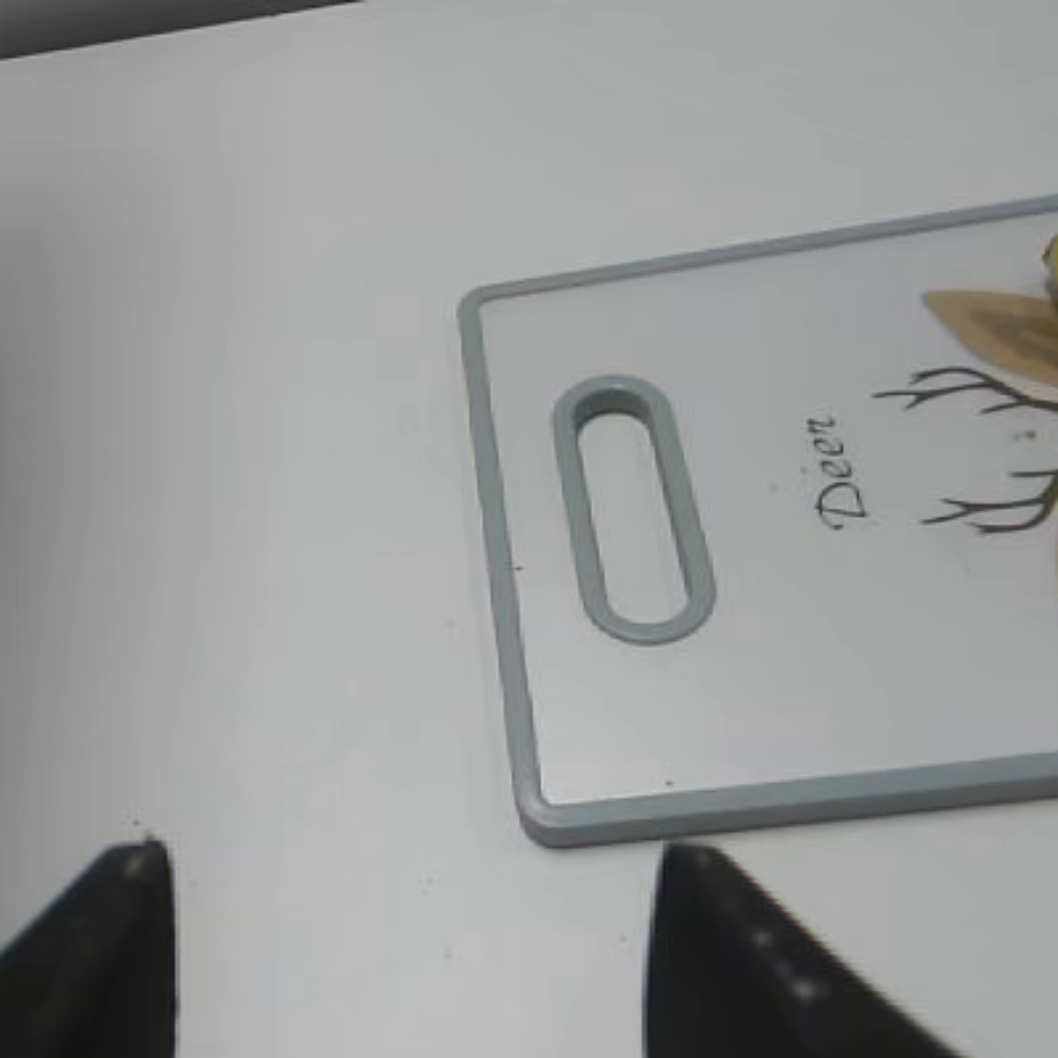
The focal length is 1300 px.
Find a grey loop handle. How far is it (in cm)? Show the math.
Location: (608, 396)
Endpoints: (569, 526), (692, 495)
Size in the image = √((692 − 569)² + (526 − 495)²) = 127 px
Real size ≈ 4.0 cm
Distance from the camera = focal length × real size / size in the image = 1300 × 4.0 / 127 = 40.9 cm
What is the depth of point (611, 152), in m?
0.53
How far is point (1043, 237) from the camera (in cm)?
45.4
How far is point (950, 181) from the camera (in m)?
0.49
